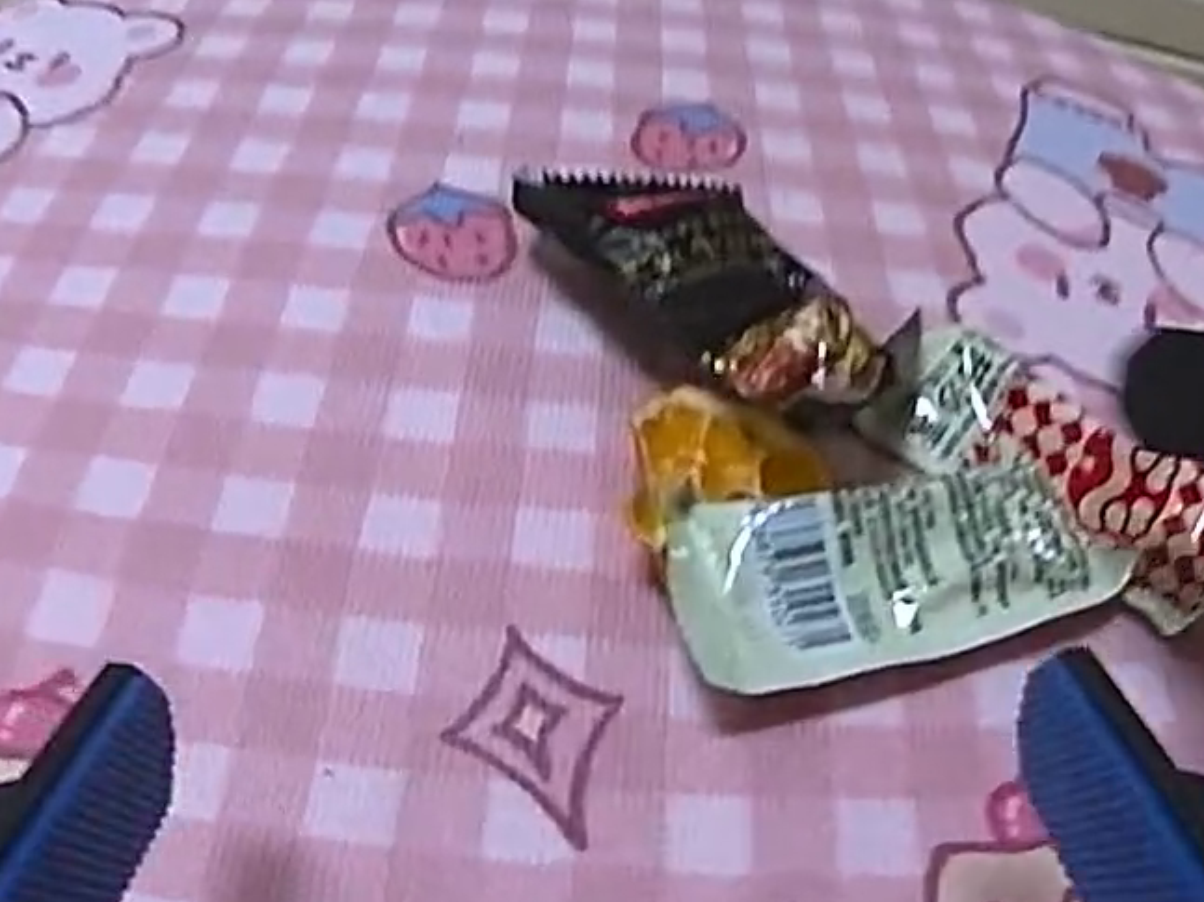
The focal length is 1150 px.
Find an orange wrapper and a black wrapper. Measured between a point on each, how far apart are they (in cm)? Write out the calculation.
Orange wrapper: pixel (704, 456), depth: about 17.8 cm
Black wrapper: pixel (695, 270), depth: about 21.2 cm
Difference across the image: about 3.2 cm
Depth difference = 21.2 - 17.8 = 3.4 cm
Total distance = sqrt(difference across the image^2 + depth difference^2) = sqrt(3.2^2 + 3.4^2) = 4.7 cm
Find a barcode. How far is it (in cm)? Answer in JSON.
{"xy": [804, 575], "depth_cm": 16.7}
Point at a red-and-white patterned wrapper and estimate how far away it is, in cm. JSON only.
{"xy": [1113, 493], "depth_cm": 18.3}
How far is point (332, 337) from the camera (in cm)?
20.7
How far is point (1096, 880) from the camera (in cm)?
9.3
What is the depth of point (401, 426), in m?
0.194
